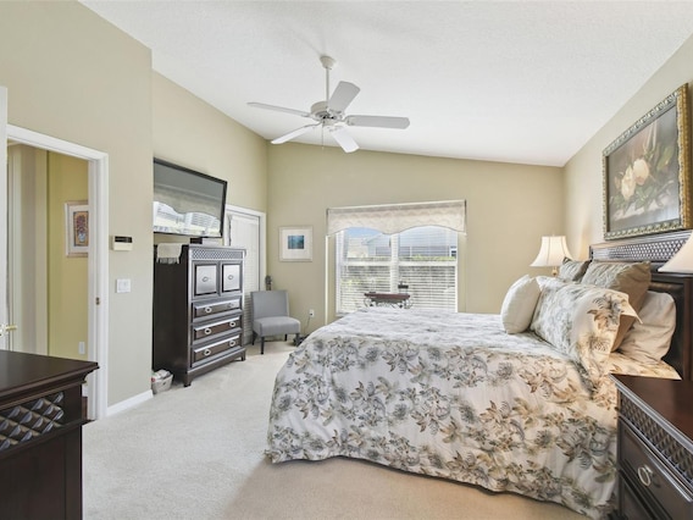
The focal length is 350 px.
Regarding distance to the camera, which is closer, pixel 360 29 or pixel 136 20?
pixel 360 29

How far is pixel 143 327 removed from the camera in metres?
3.18

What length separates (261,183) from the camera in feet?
18.0

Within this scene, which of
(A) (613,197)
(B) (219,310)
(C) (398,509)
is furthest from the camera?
(B) (219,310)

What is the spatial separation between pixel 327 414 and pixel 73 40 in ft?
10.6

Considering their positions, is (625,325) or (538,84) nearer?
(625,325)

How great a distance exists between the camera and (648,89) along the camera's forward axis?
87.7 inches

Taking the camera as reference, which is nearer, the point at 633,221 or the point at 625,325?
the point at 625,325

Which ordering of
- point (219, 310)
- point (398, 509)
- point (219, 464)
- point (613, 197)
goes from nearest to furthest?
point (398, 509)
point (219, 464)
point (613, 197)
point (219, 310)

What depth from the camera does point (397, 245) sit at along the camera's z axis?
16.5 ft

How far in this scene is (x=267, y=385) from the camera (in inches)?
138

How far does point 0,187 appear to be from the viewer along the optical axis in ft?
4.71

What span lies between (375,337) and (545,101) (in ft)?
7.39

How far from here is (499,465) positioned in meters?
1.83

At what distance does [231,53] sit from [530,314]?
3.15m

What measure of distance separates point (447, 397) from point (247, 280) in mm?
3967

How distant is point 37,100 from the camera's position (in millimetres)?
2374

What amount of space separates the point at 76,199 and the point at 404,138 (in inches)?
139

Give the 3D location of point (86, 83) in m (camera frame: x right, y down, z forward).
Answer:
(-2.00, -1.36, 2.69)

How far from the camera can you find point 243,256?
440cm

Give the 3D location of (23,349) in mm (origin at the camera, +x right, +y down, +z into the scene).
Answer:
(-3195, 889, 3464)

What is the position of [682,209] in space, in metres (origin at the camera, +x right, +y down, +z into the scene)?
(1.82, -0.27, 1.85)

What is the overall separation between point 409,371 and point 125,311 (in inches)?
97.9
